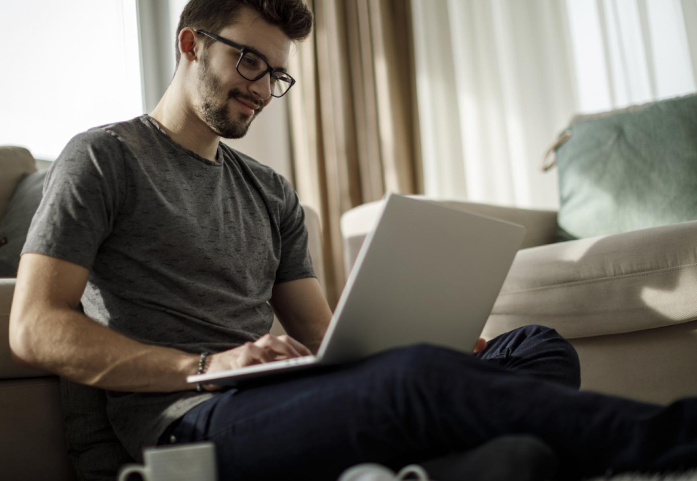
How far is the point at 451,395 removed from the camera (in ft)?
2.55

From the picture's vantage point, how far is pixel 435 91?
3036 millimetres

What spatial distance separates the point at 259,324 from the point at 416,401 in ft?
1.62

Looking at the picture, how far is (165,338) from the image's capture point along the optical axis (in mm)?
1074

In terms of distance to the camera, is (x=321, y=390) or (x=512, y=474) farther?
(x=321, y=390)

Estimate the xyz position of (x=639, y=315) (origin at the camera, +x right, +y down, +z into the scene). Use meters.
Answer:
(0.66, 0.17, 1.51)

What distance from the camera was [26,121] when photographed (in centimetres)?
232

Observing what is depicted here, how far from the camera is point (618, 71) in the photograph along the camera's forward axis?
2.69 metres

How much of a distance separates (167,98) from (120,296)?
17.7 inches

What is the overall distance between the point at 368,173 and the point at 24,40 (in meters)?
1.44

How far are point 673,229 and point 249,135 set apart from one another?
5.90ft

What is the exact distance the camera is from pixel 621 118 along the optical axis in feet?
7.22

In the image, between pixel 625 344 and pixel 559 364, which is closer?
pixel 559 364

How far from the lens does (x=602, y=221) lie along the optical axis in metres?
2.08

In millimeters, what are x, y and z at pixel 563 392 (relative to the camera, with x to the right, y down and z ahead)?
(252, 178, 780)

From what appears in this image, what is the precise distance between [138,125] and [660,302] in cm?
117

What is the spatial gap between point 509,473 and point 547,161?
235 cm

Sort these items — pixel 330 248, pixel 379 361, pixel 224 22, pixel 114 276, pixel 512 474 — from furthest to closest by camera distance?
pixel 330 248 → pixel 224 22 → pixel 114 276 → pixel 379 361 → pixel 512 474

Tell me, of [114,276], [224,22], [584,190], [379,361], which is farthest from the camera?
[584,190]

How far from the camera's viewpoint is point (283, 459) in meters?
0.87

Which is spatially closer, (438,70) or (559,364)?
(559,364)

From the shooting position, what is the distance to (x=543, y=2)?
285 cm

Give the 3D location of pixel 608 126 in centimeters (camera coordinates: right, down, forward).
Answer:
(87, -38, 221)
